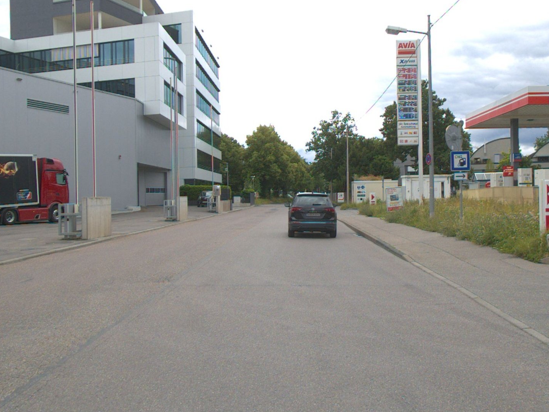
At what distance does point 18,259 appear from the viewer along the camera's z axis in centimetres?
1488

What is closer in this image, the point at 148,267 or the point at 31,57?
the point at 148,267

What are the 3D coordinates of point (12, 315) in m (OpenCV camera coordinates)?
(-3.29, 1.31, 7.99)

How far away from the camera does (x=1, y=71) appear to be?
41.0 metres

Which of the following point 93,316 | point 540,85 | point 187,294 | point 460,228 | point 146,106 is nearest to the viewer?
point 93,316

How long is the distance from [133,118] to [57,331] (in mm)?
48373

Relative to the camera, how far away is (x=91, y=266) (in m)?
13.4

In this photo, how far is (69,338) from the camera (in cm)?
676

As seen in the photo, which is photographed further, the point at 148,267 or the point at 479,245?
the point at 479,245

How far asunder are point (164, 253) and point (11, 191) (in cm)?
2383

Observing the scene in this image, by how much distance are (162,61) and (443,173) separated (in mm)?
33422

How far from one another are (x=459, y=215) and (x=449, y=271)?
8987 millimetres

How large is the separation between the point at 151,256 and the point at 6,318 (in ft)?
24.8

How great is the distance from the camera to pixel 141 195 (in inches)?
2536

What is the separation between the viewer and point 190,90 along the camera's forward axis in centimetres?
7512

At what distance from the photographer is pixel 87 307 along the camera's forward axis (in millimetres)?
8563

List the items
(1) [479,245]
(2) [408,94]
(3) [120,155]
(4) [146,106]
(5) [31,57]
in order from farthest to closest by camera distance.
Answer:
(5) [31,57] → (4) [146,106] → (3) [120,155] → (2) [408,94] → (1) [479,245]

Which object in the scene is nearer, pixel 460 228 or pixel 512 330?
pixel 512 330

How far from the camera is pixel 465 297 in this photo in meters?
9.10

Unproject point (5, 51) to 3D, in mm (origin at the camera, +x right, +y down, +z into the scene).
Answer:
(-26025, -14251, 61154)

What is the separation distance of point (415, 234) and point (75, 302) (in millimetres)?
13856

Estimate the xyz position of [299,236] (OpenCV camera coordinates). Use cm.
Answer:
(93, 109, 2338)

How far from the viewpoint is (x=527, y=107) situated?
28.9m
